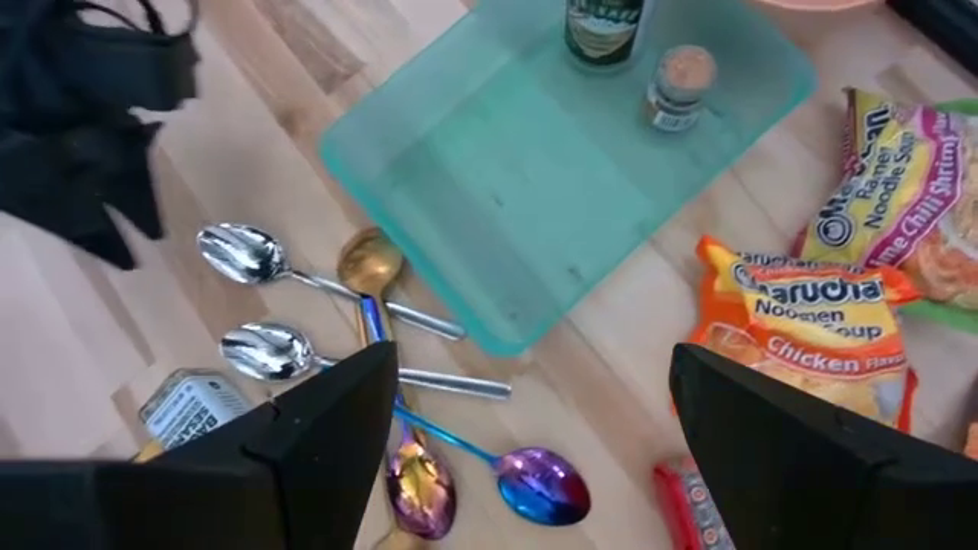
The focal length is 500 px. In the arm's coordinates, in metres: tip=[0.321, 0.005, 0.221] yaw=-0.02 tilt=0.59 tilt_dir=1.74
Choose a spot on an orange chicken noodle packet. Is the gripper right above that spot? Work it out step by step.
Orange chicken noodle packet: at (796, 313)
Where the gripper would land: (549, 380)
Error right in the image ≈ 0.143 m
Error up in the image ≈ 0.038 m
Image right, in the arm's axes = (cos(yaw), sin(yaw)) = (cos(-0.02), sin(-0.02)) = (1.000, -0.020)
Image up, in the arm's axes = (-sin(yaw), cos(yaw)) = (0.020, 1.000)
Move = error right * image right + error up * image up = 0.143 * (1.000, -0.020) + 0.038 * (0.020, 1.000) = (0.144, 0.035) m
New position = tip + move = (0.321, 0.005) + (0.144, 0.035) = (0.465, 0.040) m
Distance to move = sqrt(0.144^2 + 0.035^2) = 0.148 m
Lined up (within 0.02 m)? 0.148 >= 0.02, so no
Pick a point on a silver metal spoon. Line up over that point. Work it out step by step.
Silver metal spoon: at (242, 251)
Where the gripper would land: (549, 380)
Error right in the image ≈ -0.218 m
Error up in the image ≈ 0.090 m
Image right, in the arm's axes = (cos(yaw), sin(yaw)) = (cos(-0.02), sin(-0.02)) = (1.000, -0.020)
Image up, in the arm's axes = (-sin(yaw), cos(yaw)) = (0.020, 1.000)
Move = error right * image right + error up * image up = -0.218 * (1.000, -0.020) + 0.090 * (0.020, 1.000) = (-0.216, 0.094) m
New position = tip + move = (0.321, 0.005) + (-0.216, 0.094) = (0.105, 0.099) m
Distance to move = sqrt((-0.216)^2 + 0.094^2) = 0.236 m
Lined up already (within 0.02 m)? 0.236 >= 0.02, so no
